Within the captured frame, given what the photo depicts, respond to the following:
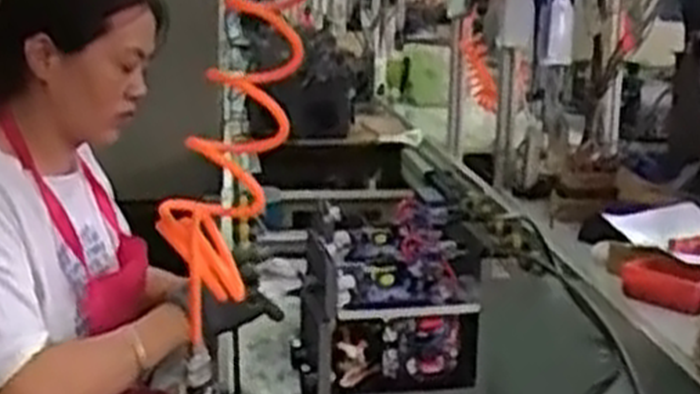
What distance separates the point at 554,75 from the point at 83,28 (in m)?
1.028

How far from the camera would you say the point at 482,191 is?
2.719 meters

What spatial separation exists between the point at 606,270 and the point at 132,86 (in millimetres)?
941

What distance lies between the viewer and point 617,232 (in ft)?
6.416

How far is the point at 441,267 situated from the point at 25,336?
50.7 centimetres

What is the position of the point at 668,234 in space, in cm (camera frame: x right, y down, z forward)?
(56.0, 6.6, 190.2)

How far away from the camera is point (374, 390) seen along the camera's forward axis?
1302mm

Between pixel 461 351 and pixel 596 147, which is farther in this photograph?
pixel 596 147

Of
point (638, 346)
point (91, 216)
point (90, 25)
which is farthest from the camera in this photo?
point (638, 346)

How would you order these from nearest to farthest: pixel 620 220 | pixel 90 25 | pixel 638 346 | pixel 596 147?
pixel 90 25
pixel 638 346
pixel 620 220
pixel 596 147

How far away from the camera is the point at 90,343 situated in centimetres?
128.2

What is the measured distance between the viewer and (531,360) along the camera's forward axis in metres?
1.931

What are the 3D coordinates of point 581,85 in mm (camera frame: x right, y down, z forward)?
(546, -264, 2564)

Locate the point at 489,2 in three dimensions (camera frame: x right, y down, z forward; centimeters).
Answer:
(33.8, -47.4, 264.8)

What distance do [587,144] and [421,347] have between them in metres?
1.399

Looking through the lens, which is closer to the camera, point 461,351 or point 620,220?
point 461,351

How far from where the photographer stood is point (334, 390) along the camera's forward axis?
1283mm

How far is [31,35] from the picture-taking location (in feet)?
4.096

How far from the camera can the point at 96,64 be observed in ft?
4.443

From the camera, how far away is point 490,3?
8.685 feet

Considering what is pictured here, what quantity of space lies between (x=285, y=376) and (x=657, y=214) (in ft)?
2.663

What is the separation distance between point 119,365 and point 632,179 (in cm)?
123.4

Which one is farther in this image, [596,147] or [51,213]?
[596,147]
